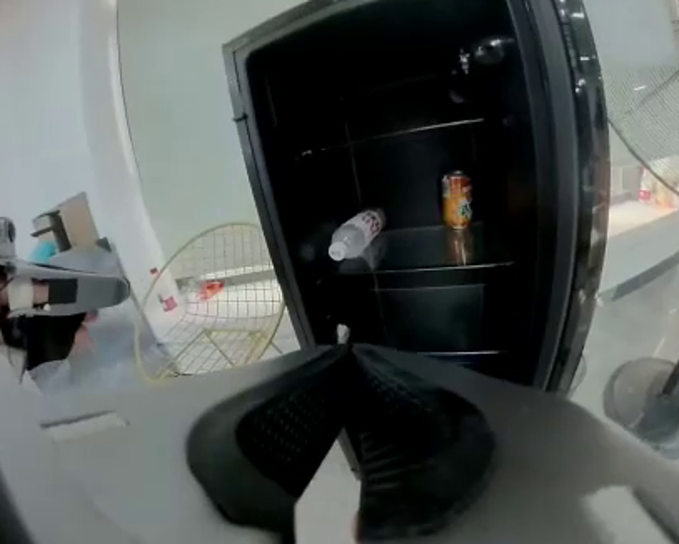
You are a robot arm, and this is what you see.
[request] How far off is the orange can located at (457, 199) from whoever took this picture (millimeters)? Return JSON.
[reply] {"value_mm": 460}
[request] Of the two, the soda bottle located at (354, 236) and the fridge located at (269, 221), which is closest to the camera? Return JSON.
[reply] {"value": "fridge"}
[request] Looking at this photo, what's the depth of the spot at (432, 346) (millimeters)? Return JSON.
[reply] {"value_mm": 714}
[request] Say which is nearer to the lens: the spot at (359, 194) or the spot at (266, 261). Return JSON.
[reply] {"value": "spot at (359, 194)"}
